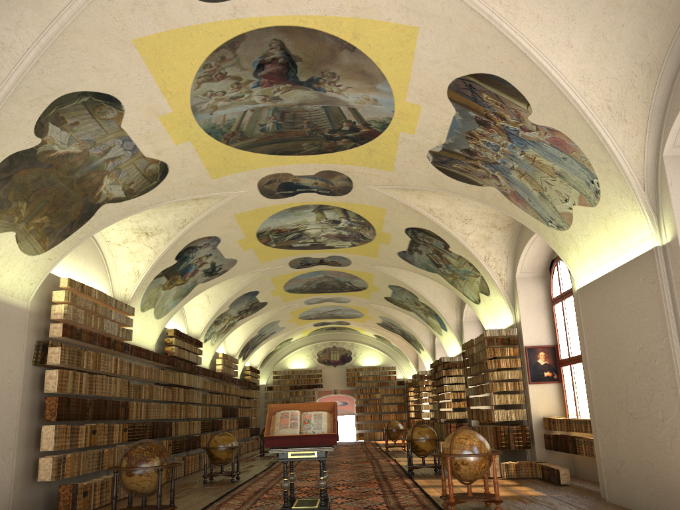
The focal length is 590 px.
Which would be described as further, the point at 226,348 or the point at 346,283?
the point at 226,348

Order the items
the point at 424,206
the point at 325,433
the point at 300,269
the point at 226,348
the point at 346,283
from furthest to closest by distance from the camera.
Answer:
1. the point at 226,348
2. the point at 346,283
3. the point at 300,269
4. the point at 424,206
5. the point at 325,433

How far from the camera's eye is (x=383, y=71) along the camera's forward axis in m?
9.91

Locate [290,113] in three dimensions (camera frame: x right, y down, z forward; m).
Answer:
(-0.97, -3.01, 11.53)

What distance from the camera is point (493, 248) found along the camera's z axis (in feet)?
53.0

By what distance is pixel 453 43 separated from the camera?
875 cm

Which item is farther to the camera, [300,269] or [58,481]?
[300,269]

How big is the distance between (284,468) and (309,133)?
6.67 m

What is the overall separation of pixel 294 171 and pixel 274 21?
5.61 meters

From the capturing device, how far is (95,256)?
15.4 metres

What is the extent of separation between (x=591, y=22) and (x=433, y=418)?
27.6 metres

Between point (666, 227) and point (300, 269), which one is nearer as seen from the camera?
point (666, 227)

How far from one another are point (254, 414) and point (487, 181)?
27402mm

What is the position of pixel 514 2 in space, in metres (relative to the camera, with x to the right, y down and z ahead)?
(2.30, -3.48, 7.75)

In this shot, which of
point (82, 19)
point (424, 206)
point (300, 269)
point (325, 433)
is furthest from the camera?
point (300, 269)

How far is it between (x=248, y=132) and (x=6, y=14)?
5.12 m

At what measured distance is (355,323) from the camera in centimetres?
3729

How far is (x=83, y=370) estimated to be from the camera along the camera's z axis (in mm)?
13583

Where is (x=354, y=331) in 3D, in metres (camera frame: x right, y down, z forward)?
(0.99, 4.46, 40.90)

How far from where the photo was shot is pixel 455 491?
1306 centimetres

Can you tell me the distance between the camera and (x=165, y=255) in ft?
53.7

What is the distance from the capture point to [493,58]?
872 centimetres

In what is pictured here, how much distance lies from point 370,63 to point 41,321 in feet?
28.5
